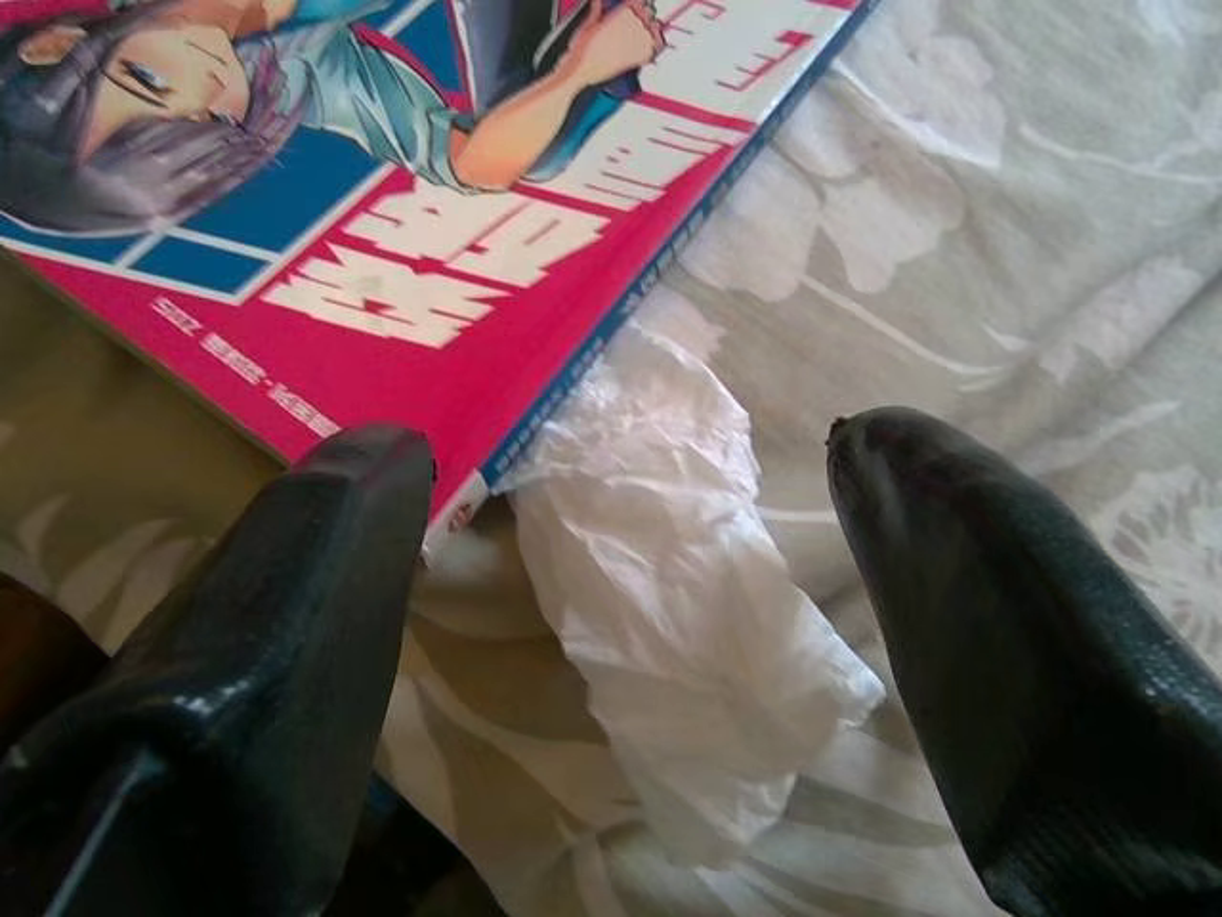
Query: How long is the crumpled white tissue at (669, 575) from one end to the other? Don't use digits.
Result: Three inches.
